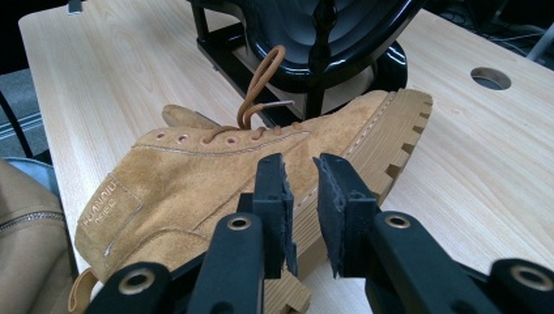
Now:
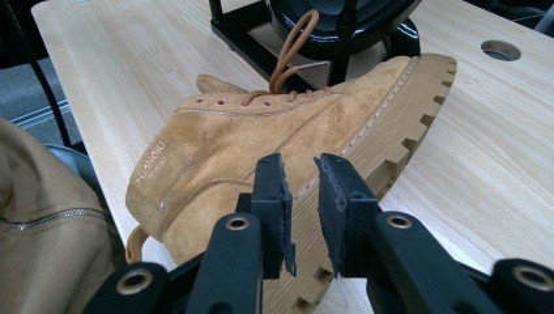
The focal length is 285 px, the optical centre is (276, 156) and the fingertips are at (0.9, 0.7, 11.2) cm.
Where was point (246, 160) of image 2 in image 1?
[198, 206]
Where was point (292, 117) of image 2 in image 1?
[254, 158]
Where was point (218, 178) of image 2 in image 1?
[168, 226]
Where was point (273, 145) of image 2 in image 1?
[229, 191]
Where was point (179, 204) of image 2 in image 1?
[126, 252]
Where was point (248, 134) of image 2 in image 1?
[207, 175]
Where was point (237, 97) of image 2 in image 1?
[199, 133]
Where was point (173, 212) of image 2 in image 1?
[119, 260]
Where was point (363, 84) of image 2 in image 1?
[333, 123]
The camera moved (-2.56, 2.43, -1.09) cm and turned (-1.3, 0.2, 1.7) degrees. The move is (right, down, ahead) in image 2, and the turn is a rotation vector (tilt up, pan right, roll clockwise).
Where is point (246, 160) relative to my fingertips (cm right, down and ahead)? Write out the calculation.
In image 1: (198, 206)
Lens distortion: small
Corrected for the turn = (198, 206) rotated by (1.3, -0.2, -1.7) degrees = (199, 202)
Shift in x = 199 − 246 = -47 px
Pixels from centre = 199 − 276 = -77 px
Depth = (focal length × move right − pixels from centre × move ahead) / shift = (285 × (-2.56) − (-77) × (-1.09)) / (-47) = (-729.6 − 83.93) / (-47) = -813.53 / (-47) = 17.3 cm
Right of the camera = (x − centre x) × depth / focal length = (246 − 276) × 17.3 / 285 = -1.8 cm
Down from the camera = (y − centre y) × depth / focal length = (160 − 156) × 17.3 / 285 = 0.2 cm
From the fingertips = (right, down, depth) − fingertips = (-1.8, 0.2, 17.3) − (0.9, 0.7, 11.2) = (-2.7, -0.5, 6.1) cm
Between the fingers? no
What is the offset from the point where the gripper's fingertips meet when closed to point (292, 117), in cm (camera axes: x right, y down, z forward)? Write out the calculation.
In image 1: (254, 158)
Lens distortion: small
Corrected for the turn = (254, 158) rotated by (1.3, -0.2, -1.7) degrees = (253, 152)
Shift in x = 253 − 292 = -39 px
Pixels from centre = 253 − 276 = -23 px
Depth = (focal length × move right − pixels from centre × move ahead) / shift = (285 × (-2.56) − (-23) × (-1.09)) / (-39) = (-729.6 − 25.07) / (-39) = -754.67 / (-39) = 19.4 cm
Right of the camera = (x − centre x) × depth / focal length = (292 − 276) × 19.4 / 285 = 1.1 cm
Down from the camera = (y − centre y) × depth / focal length = (117 − 156) × 19.4 / 285 = -2.7 cm
From the fingertips = (right, down, depth) − fingertips = (1.1, -2.7, 19.4) − (0.9, 0.7, 11.2) = (0.2, -3.4, 8.2) cm
Between the fingers? no
